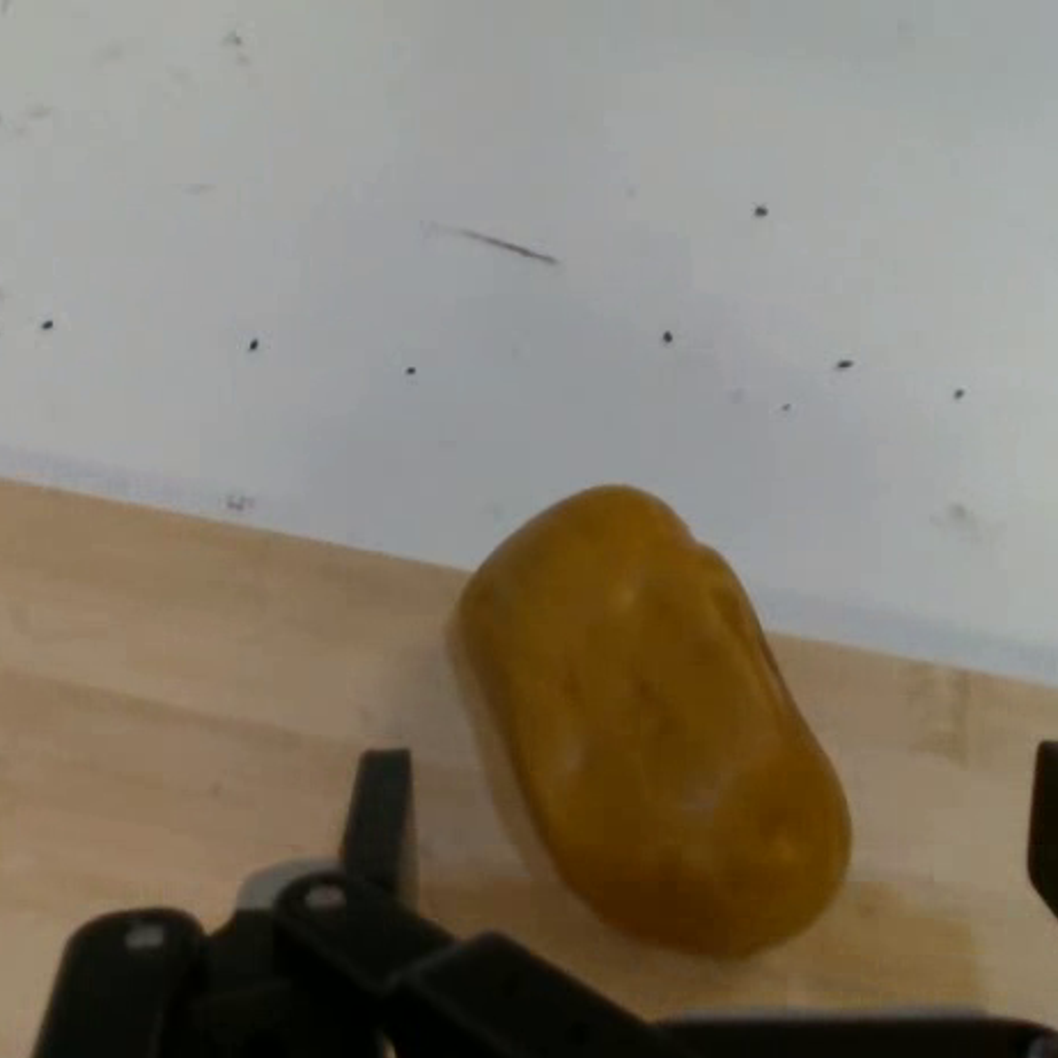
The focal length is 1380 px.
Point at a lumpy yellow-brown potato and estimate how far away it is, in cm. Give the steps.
Position in the image: (682, 797)
Opposite edges: (542, 514), (758, 947)
Size in pixels = √((758 - 542)² + (947 - 514)²) = 484 px
Actual size ≈ 9.1 cm
Depth = focal length · actual size / size in pixels = 1380 · 9.1 / 484 = 25.9 cm
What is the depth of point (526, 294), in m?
0.37
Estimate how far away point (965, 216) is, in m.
0.37
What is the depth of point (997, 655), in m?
0.33
